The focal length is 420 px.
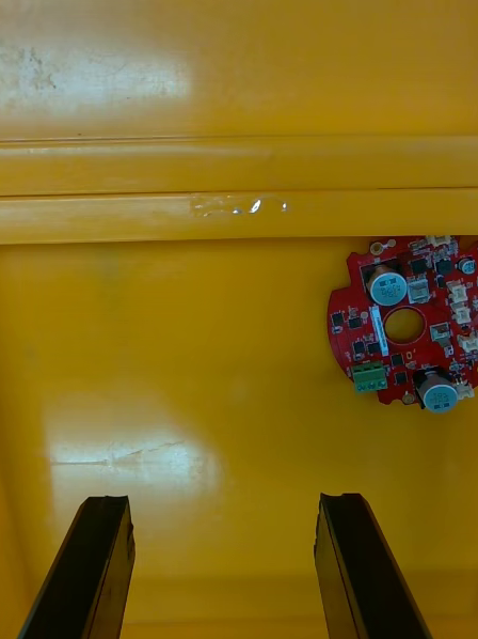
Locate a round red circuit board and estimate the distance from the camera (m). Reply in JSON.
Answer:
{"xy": [411, 321], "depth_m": 0.212}

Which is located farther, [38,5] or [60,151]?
[38,5]

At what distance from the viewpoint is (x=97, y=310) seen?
0.688 feet

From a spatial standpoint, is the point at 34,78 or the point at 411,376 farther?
the point at 411,376

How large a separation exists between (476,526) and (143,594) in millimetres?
218

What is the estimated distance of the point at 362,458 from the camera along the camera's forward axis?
246 mm

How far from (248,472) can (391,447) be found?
0.084 metres

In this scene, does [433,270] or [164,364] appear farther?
[164,364]

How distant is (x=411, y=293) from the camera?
20.2cm

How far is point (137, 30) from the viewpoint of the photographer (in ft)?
0.556

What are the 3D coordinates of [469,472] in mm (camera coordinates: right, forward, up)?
(137, 253, -91)

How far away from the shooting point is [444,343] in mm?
209

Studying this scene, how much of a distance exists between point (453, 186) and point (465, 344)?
0.293 feet

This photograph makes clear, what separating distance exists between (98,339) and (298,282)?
0.347ft

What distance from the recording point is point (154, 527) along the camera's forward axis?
0.257 metres

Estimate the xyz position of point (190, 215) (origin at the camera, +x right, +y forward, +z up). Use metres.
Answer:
(-0.016, 0.139, 0.035)

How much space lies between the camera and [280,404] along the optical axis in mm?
232

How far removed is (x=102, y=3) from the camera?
16.6 cm
